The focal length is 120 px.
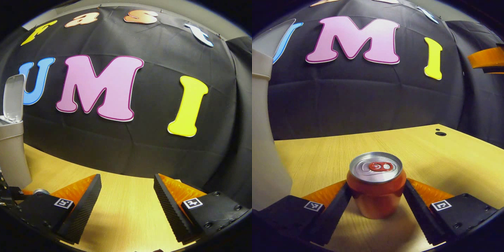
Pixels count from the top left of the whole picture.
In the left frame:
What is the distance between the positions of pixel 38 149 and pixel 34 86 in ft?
1.449

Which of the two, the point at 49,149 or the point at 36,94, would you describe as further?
the point at 49,149

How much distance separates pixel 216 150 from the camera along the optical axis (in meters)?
0.475

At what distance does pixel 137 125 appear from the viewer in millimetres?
455

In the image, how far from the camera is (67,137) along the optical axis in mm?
496

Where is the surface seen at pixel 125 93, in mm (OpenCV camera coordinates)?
(-3, -144, 421)

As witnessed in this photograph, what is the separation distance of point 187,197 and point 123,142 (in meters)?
0.414

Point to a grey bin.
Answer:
(5, 146)

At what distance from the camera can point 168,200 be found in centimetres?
7.5

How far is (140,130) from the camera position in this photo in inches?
18.13

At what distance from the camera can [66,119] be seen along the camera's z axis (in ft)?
1.527

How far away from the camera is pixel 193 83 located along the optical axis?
400mm

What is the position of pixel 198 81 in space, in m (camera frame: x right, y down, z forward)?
(0.330, -0.232, 0.396)

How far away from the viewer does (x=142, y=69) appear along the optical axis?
0.396 m

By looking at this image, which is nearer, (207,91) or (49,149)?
(207,91)

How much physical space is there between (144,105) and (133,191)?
0.419 meters

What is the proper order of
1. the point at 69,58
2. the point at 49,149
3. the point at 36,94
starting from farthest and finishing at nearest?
the point at 49,149
the point at 36,94
the point at 69,58

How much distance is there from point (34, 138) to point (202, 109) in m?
0.954
